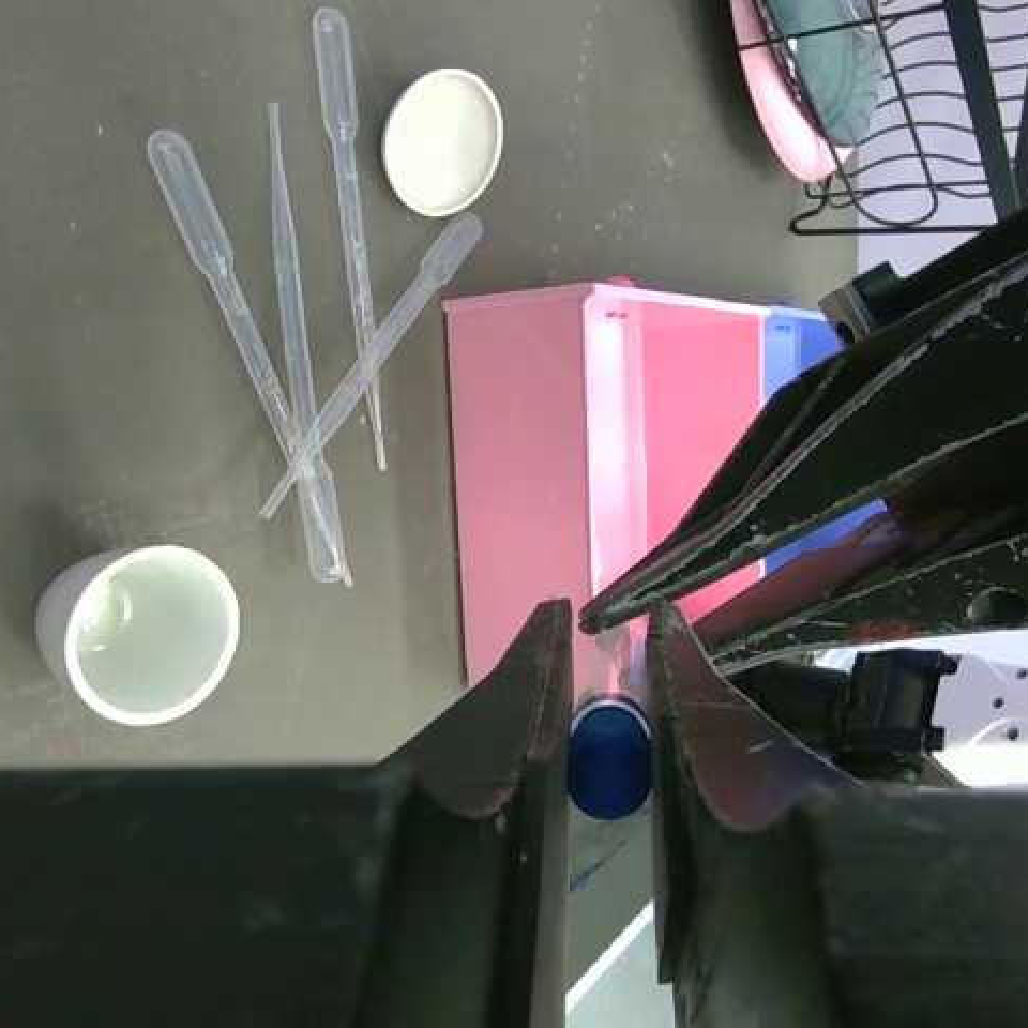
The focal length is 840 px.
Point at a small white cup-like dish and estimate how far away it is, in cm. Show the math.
Position in the image: (135, 626)
Edge pixels: (80, 564), (209, 693)
Size in pixels = √((209 - 80)² + (693 - 564)²) = 182 px
Real size ≈ 4.6 cm
Depth = focal length · real size / size in pixels = 840 · 4.6 / 182 = 21.2 cm
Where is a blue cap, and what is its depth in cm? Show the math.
Position in the image: (611, 748)
Edge pixels: (609, 703), (609, 819)
Size in pixels = 819 - 703 = 116 px
Real size ≈ 1.6 cm
Depth = focal length · real size / size in pixels = 840 · 1.6 / 116 = 11.6 cm
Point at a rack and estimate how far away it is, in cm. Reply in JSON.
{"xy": [945, 159], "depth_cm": 73.0}
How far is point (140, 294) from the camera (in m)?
0.237
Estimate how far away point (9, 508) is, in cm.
21.4
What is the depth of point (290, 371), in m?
0.279
